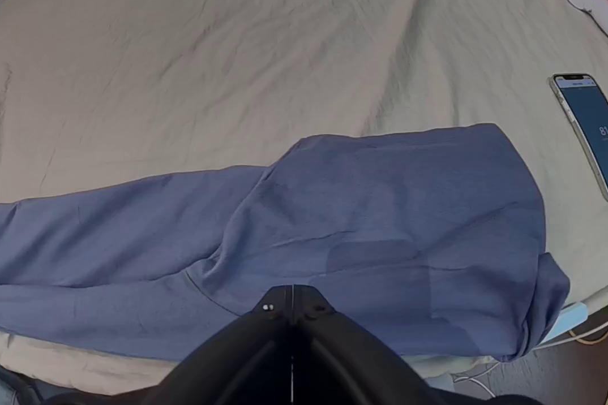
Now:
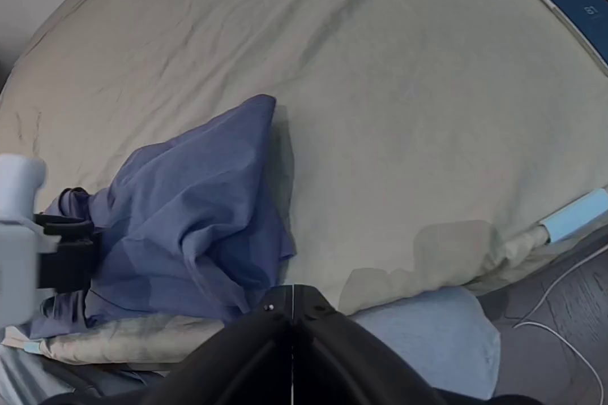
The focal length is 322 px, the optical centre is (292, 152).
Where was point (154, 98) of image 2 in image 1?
[151, 102]
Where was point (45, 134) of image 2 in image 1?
[12, 101]
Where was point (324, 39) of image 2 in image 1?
[356, 94]
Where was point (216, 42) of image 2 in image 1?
[232, 59]
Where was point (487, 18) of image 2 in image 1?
[515, 116]
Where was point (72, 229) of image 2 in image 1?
moved
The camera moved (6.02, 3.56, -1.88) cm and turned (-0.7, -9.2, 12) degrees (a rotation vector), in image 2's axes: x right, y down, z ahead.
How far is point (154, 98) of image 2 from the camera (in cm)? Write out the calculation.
In image 1: (151, 102)
Lens distortion: too large to triangulate
Estimated depth ≈ 36.7 cm
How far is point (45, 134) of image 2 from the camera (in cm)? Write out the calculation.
In image 1: (12, 101)
Lens distortion: too large to triangulate
Estimated depth ≈ 49.5 cm
